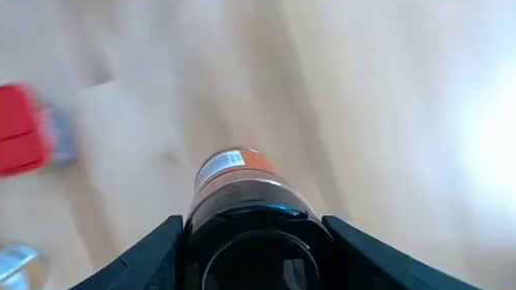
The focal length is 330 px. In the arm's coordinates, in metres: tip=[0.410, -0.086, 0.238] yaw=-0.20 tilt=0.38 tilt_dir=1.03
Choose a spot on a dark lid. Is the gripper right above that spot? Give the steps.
Dark lid: pixel (253, 264)
Spot straight below the gripper: (253, 230)
Error right in the image: about -0.006 m
Error up in the image: about -0.005 m
Image right, in the arm's axes = (cos(yaw), sin(yaw)) = (cos(-0.20), sin(-0.20)) = (0.980, -0.199)
Image up, in the arm's axes = (-sin(yaw), cos(yaw)) = (0.199, 0.980)
Move = error right * image right + error up * image up = -0.006 * (0.980, -0.199) + (-0.005) * (0.199, 0.980) = (-0.007, -0.004) m
Target = tip + move = (0.410, -0.086) + (-0.007, -0.004) = (0.403, -0.090) m
Distance to move = sqrt((-0.007)^2 + (-0.004)^2) = 0.008 m
Lined up (within 0.02 m)? 0.008 < 0.02, so yes
